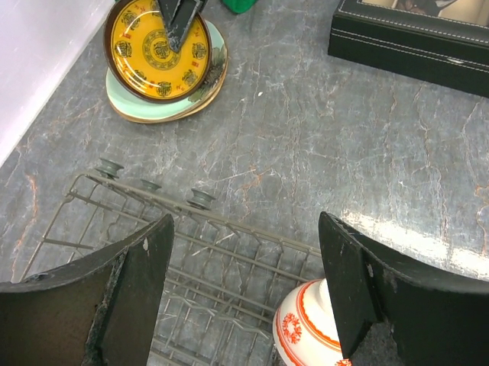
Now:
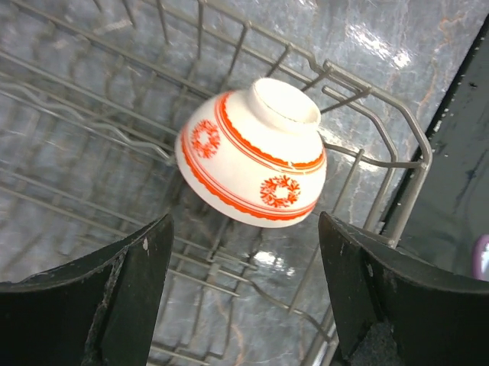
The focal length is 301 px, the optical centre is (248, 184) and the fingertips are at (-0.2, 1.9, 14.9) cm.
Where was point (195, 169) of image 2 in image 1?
[287, 351]
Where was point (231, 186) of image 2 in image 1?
out of view
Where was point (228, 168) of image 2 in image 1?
[309, 353]
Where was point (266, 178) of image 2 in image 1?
[337, 360]
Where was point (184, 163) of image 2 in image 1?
[279, 344]
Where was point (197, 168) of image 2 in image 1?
[288, 350]
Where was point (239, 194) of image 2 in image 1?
out of view
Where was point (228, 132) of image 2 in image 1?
[306, 324]
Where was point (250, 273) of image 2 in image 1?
out of view
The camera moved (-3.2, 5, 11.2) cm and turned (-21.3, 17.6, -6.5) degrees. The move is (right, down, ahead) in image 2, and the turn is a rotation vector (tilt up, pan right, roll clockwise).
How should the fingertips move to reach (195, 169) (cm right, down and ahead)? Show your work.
Match in image 1: (287, 351)
Lens distortion: small
Corrected for the turn = (287, 351) rotated by (21.3, -17.6, 6.5) degrees = (182, 224)
Parallax in y = 224 - 169 = 55 px
Pixels from centre = 224 - 184 = 40 px
Depth = (focal length × move down - pixels from centre × move ahead) / parallax = (301 × 5 - 40 × 11.2) / 55 = (1505 - 448) / 55 = 1057 / 55 = 19.2 cm
Right of the camera = (x - centre x) × depth / focal length = (195 - 248) × 19.2 / 301 = -3.4 cm
Down from the camera = (y - centre y) × depth / focal length = (169 - 184) × 19.2 / 301 = -1.0 cm
From the fingertips = (right, down, depth) - fingertips = (-3.4, -1.0, 19.2) - (-0.2, 1.9, 14.9) = (-3.2, -2.9, 4.3) cm
Between the fingers? no
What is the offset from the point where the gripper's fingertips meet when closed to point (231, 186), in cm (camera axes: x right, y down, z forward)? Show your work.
Match in image 1: out of view, so can't triangulate
Depth by eye ≈ 17.6 cm
Right of the camera = (x - centre x) × depth / focal length = (231 - 248) × 17.6 / 301 = -1.0 cm
Down from the camera = (y - centre y) × depth / focal length = (186 - 184) × 17.6 / 301 = 0.1 cm
From the fingertips = (right, down, depth) - fingertips = (-1.0, 0.1, 17.6) - (-0.2, 1.9, 14.9) = (-0.8, -1.8, 2.7) cm
Between the fingers? no
